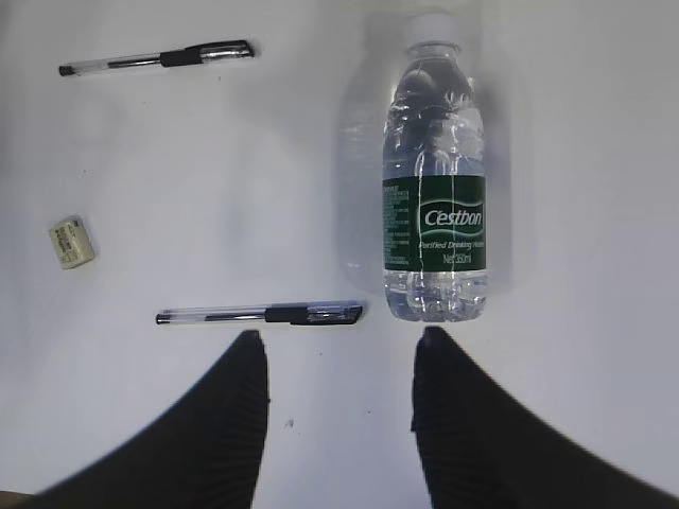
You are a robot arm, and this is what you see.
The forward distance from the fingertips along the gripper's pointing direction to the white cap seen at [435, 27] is 21.8 centimeters.
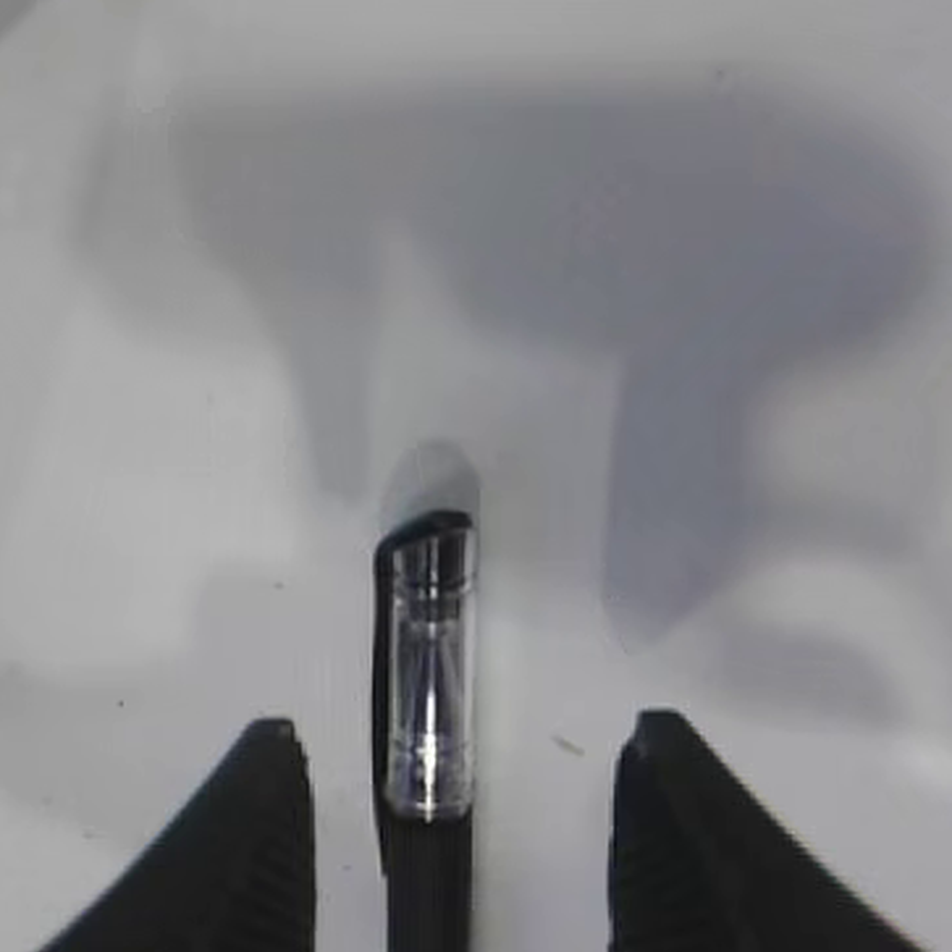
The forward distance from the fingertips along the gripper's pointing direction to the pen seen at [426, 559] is 2.6 centimeters.
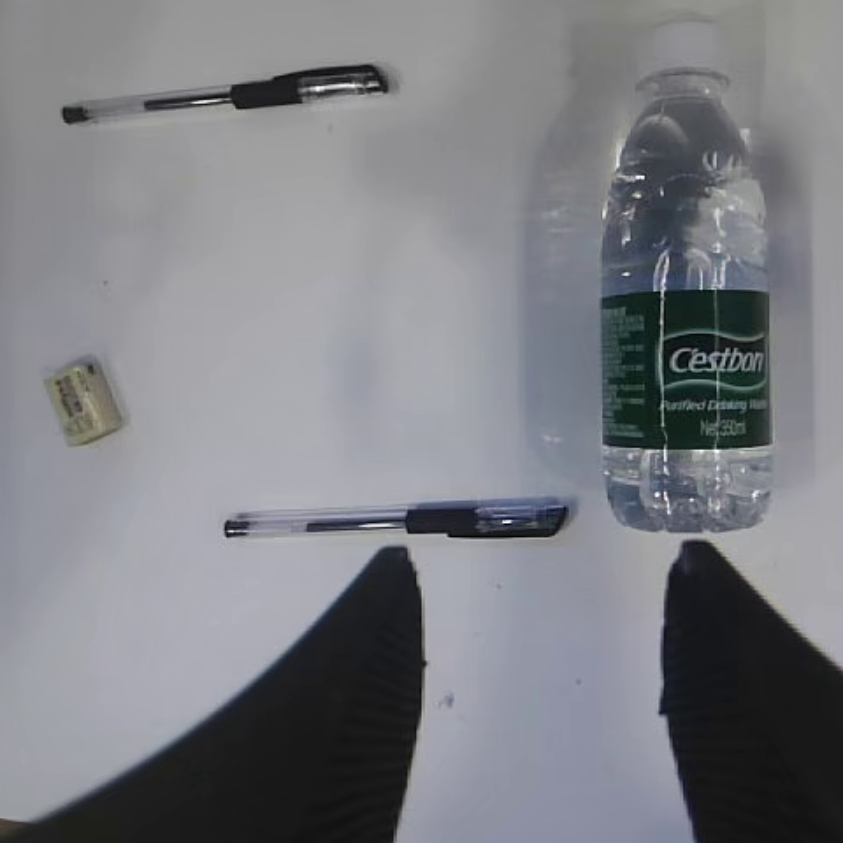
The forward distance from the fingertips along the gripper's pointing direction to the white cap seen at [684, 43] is 21.9 centimeters.
